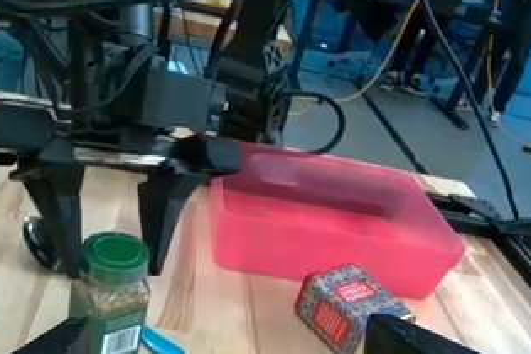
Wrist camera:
If this photo were mirrored side-to-side, on which side of centre would the green-lidded spice jar be: left or right?
right
If this photo were flipped left-to-right, on which side would the green lid appear, right or left?
right
